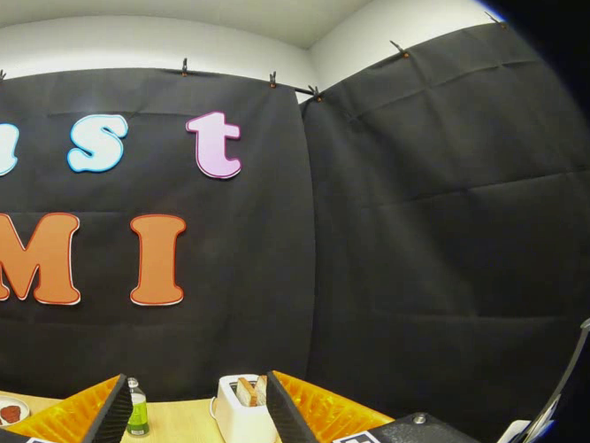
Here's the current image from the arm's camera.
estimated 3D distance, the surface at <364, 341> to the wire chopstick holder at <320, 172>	no wire chopstick holder in view
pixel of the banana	no banana in this image
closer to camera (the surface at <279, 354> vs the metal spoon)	not in view
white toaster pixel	<243, 424>
